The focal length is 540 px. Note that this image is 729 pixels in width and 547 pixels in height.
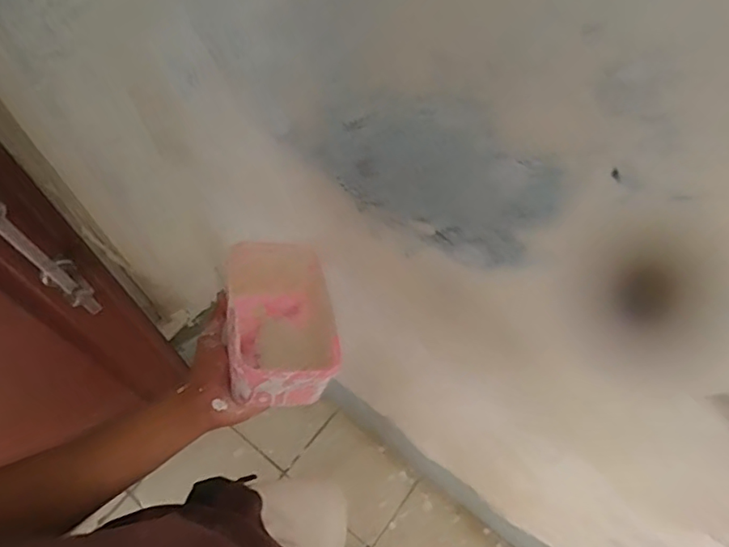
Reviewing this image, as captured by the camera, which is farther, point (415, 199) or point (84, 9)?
point (84, 9)

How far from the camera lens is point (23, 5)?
65.4 centimetres

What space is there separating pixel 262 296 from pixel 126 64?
402 millimetres

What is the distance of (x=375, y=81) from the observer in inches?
18.31

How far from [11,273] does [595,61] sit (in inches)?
29.51

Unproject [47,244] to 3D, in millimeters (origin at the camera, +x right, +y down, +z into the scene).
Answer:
(-431, -39, 738)

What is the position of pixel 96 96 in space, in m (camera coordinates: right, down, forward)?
(-0.390, -0.257, 0.790)

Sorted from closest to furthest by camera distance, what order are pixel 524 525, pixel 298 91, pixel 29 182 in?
pixel 298 91 → pixel 29 182 → pixel 524 525

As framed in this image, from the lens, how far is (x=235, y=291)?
66.8 centimetres

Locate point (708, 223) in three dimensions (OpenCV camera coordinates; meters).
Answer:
(0.215, -0.031, 0.340)

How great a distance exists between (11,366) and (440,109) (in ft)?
2.555

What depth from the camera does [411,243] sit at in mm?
615

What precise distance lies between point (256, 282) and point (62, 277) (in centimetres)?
29.3

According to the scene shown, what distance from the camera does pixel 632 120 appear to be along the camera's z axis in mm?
327

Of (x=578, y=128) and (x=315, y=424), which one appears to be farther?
(x=315, y=424)

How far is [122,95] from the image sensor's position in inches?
31.53

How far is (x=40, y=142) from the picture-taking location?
815 mm

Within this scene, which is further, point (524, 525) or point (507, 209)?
point (524, 525)

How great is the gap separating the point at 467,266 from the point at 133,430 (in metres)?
0.361

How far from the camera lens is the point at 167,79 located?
773 millimetres

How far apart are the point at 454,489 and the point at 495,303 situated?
40.13 inches

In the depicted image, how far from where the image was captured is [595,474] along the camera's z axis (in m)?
0.719

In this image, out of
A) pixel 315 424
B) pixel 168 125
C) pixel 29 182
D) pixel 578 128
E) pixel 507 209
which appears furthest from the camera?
pixel 315 424
